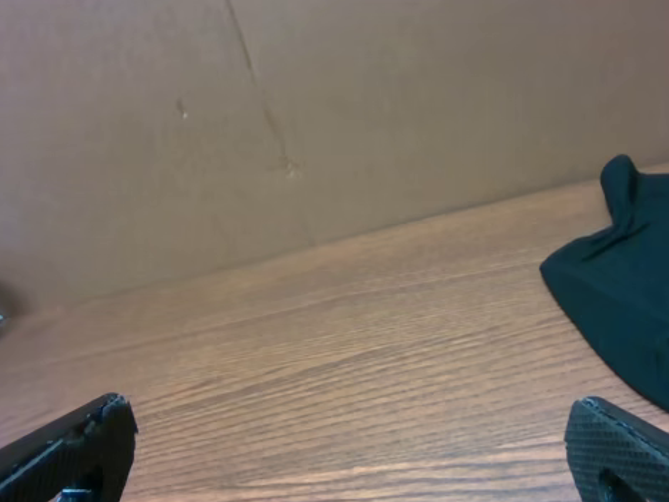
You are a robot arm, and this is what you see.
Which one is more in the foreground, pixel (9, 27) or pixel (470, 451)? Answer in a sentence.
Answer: For pixel (9, 27) versus pixel (470, 451), closer to the camera is pixel (470, 451).
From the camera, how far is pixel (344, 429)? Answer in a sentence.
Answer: In this image, the depth of pixel (344, 429) is roughly 13.3 in.
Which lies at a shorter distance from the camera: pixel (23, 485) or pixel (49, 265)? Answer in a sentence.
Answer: Comparing pixel (23, 485) and pixel (49, 265), the smaller distance from the camera belongs to pixel (23, 485).
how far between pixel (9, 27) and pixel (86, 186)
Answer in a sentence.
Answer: The distance separating pixel (9, 27) and pixel (86, 186) is roughly 7.7 in.
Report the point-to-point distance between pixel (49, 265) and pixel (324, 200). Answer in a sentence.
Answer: The straight-line distance between pixel (49, 265) and pixel (324, 200) is 16.9 in.
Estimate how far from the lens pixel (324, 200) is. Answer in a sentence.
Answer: The distance between the lens and pixel (324, 200) is 24.2 in.
